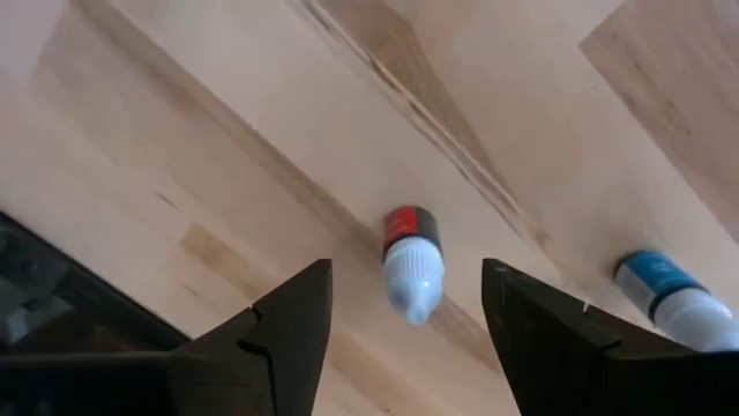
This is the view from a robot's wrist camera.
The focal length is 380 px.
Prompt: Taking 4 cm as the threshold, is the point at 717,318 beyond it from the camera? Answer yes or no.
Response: Yes

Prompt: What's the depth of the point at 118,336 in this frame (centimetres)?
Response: 16.2 cm, roughly.

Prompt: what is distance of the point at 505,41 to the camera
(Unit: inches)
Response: Roughly 4.3 in from the viewpoint.

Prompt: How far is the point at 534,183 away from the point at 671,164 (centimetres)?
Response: My estimate is 4.3 cm.

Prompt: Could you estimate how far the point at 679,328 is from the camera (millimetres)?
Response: 111 mm from the camera.

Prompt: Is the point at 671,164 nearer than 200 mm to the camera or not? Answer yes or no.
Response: Yes

